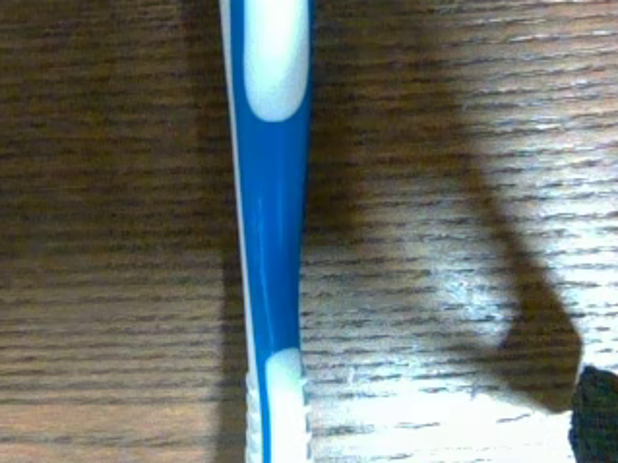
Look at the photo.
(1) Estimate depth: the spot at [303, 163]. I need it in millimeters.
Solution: 79
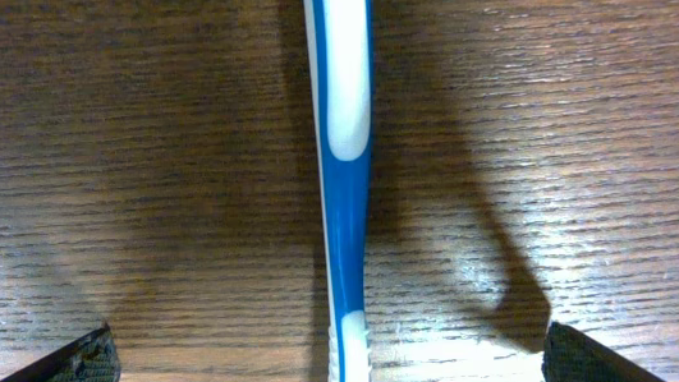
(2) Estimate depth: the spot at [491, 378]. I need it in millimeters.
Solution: 105
